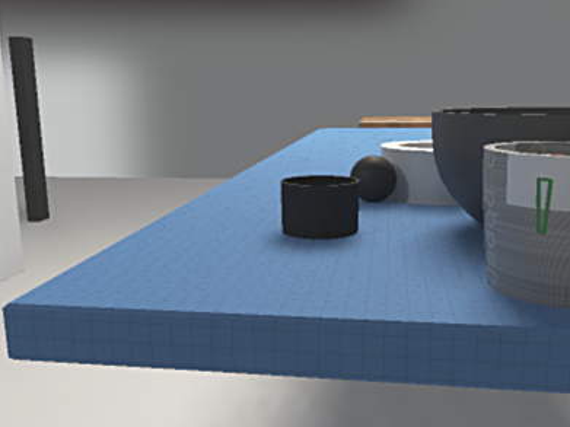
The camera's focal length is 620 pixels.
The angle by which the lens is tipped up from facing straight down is 79°.
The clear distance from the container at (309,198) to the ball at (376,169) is 3.0 inches.
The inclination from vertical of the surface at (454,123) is 1°.
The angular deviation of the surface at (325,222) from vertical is 1°.
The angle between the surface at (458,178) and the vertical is 22°.
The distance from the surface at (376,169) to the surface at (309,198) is 5.4 inches.
